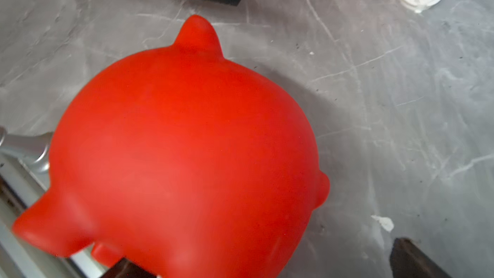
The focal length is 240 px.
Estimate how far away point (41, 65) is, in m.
0.23
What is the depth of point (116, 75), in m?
0.09
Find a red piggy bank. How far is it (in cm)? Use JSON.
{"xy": [188, 181], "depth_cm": 7.2}
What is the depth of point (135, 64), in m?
0.09
